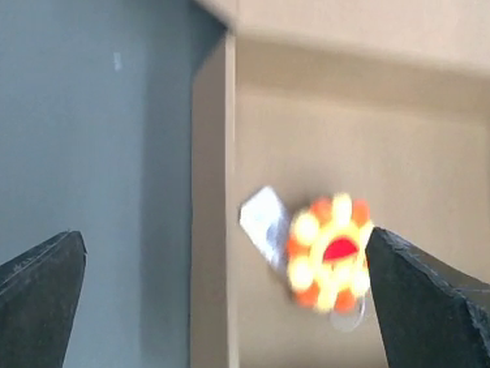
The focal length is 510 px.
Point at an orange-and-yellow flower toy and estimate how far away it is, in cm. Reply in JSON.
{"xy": [327, 274], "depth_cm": 29.2}
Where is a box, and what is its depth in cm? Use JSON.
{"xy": [415, 11], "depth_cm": 29.5}
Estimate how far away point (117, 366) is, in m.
0.268
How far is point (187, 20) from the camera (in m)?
0.311
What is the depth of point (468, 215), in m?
0.364
